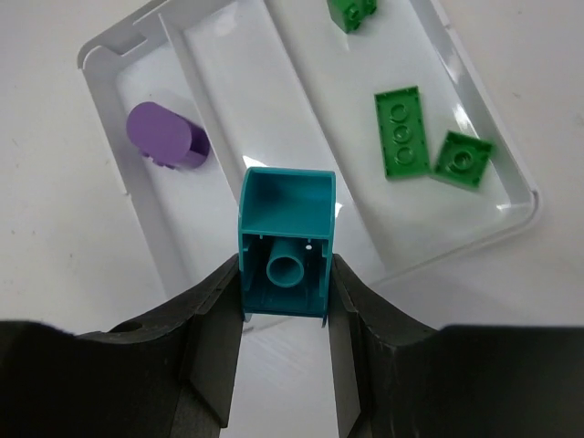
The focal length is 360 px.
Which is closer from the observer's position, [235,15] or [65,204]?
[235,15]

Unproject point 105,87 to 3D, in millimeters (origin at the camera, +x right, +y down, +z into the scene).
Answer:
(-174, -116, 318)

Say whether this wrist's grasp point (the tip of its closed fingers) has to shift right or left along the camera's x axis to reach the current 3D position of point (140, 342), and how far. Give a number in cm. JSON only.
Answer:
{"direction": "left", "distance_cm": 1.8}

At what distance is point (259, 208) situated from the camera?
124 millimetres

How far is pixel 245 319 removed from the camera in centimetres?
13.7

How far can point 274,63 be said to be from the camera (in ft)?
0.97

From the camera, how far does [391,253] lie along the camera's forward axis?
0.27 meters

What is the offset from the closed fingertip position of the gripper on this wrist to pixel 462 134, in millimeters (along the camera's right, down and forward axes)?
(115, -74, 90)

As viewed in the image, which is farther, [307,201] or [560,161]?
[560,161]

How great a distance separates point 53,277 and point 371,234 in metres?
0.31

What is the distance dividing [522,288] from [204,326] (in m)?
0.25

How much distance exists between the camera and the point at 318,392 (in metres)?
0.28

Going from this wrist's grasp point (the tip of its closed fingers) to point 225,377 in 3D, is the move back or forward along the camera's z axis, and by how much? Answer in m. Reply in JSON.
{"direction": "back", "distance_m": 0.045}

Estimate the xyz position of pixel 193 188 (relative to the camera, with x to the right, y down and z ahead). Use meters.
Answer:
(-0.092, -0.024, 0.311)

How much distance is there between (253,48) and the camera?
0.30m

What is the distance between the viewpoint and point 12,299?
1.181 ft

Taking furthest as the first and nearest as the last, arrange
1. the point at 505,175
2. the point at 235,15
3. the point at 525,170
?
the point at 235,15
the point at 505,175
the point at 525,170

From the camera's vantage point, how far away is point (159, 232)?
30.3cm

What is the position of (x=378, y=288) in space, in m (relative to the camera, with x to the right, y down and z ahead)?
(0.060, 0.056, 0.275)

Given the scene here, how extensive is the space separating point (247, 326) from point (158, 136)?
0.17 metres

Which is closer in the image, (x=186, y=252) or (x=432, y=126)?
(x=432, y=126)

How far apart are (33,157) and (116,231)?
4.94 inches

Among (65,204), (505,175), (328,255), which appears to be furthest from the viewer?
(65,204)

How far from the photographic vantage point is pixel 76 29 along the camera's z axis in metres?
0.35

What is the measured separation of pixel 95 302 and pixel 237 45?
27.0cm

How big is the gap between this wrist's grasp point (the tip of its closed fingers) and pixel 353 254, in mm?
137

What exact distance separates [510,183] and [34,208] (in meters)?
0.43
